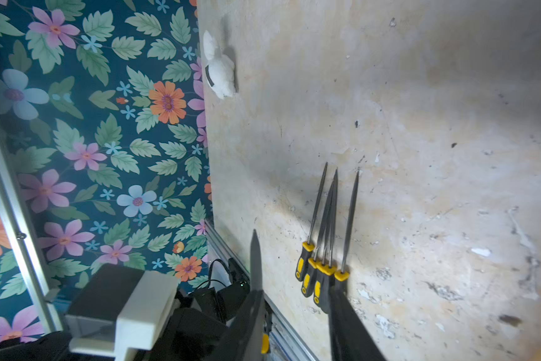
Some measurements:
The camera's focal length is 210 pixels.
The camera sees the black-and-yellow handle at pixel (308, 247) at a depth of 29.0 centimetres.
The lateral correction needed for the black-and-yellow handle at pixel (308, 247) is to the right.
